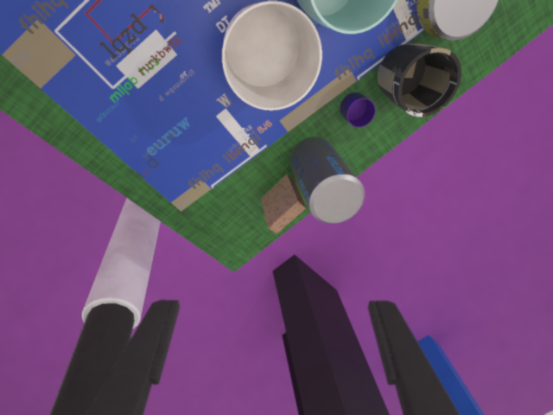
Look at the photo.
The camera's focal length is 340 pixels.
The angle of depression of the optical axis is 56°.
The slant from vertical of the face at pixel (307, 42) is 3°.
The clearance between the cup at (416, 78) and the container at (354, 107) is 0.018 m.
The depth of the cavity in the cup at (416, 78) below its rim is 0.064 m.
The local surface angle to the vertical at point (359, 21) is 2°.
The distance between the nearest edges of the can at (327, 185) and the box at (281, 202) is 0.009 m.
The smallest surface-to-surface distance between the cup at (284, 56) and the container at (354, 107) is 0.077 m.
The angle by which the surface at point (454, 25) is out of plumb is 90°.
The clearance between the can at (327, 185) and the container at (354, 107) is 0.036 m.
